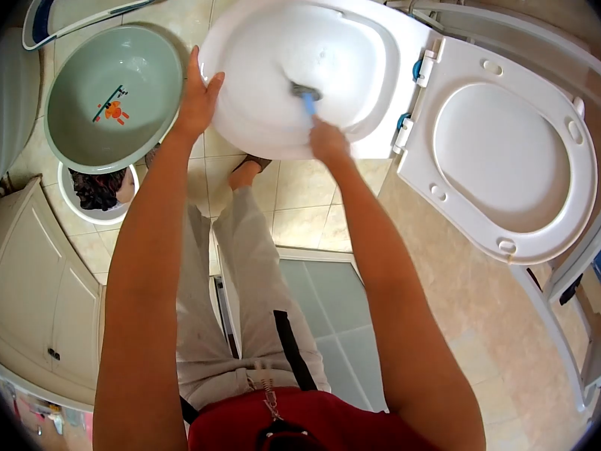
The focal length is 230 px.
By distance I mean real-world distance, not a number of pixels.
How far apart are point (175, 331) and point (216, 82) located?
1.156 feet

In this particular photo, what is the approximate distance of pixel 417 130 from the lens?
431 mm

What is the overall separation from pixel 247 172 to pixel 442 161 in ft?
2.157

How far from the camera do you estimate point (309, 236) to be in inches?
52.01

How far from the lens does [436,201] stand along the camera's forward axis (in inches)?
17.03

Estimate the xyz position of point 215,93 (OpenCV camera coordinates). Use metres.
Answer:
(-0.135, -0.204, 0.300)

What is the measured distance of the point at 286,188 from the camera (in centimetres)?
102.5

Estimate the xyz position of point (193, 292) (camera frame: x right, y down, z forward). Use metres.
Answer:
(-0.251, 0.160, 0.486)

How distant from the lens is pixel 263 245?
642 mm

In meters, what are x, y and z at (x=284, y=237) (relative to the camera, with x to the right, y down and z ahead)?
(-0.084, 0.065, 1.238)

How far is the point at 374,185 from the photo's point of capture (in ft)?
4.019

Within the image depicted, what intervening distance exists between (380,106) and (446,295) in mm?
890

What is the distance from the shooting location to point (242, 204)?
756 millimetres

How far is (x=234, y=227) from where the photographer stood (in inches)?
27.96

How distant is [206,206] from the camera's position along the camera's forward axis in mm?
924

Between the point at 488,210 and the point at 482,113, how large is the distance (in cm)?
22.5
